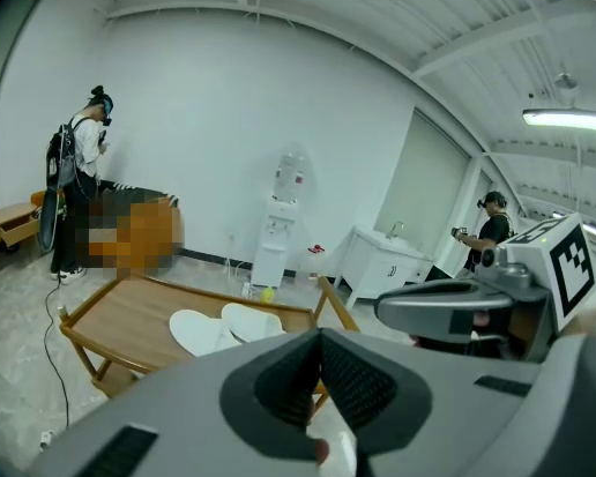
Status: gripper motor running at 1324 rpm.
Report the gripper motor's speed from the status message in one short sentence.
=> The gripper motor is running at 1324 rpm.
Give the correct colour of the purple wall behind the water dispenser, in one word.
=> White
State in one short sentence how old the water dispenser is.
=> I can't tell the water dispenser's age from the photo.
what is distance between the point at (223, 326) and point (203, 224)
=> 163 centimeters.
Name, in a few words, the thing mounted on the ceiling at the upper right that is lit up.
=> A long ceiling light
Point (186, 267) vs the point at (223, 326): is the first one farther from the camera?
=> Yes.
